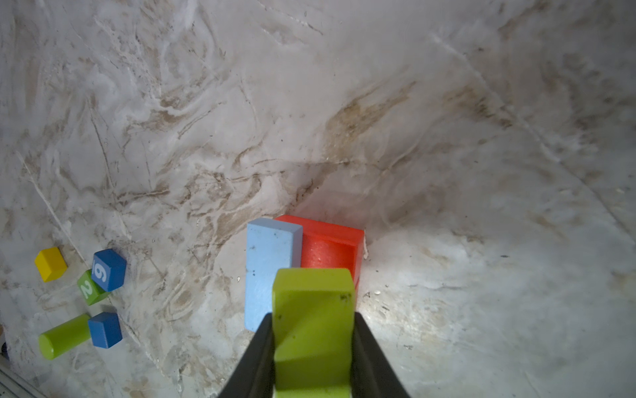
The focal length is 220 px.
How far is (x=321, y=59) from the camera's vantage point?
142 millimetres

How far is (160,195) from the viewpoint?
8.25 inches

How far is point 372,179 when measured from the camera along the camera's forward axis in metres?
0.140

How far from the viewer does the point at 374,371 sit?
6.3 centimetres

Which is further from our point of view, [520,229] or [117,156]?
[117,156]

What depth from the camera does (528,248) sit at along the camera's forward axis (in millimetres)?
116

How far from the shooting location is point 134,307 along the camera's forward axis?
246 millimetres

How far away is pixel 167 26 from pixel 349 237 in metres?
0.216

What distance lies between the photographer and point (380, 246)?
0.143 metres

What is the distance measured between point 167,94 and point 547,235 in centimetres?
27.7

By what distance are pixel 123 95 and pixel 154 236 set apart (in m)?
0.130

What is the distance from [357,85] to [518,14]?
8.0 cm

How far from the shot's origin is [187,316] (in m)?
0.216

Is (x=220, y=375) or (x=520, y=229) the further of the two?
(x=220, y=375)

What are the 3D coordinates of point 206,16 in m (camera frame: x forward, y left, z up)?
(0.169, 0.081, 0.128)

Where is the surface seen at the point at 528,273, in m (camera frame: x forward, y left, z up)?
(0.117, -0.113, -0.038)

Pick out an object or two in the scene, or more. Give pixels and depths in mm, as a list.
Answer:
- lime bar [313, 310]: 78 mm
- light blue bar [270, 262]: 120 mm
- red slabs [330, 248]: 123 mm

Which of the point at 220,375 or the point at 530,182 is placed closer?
the point at 530,182
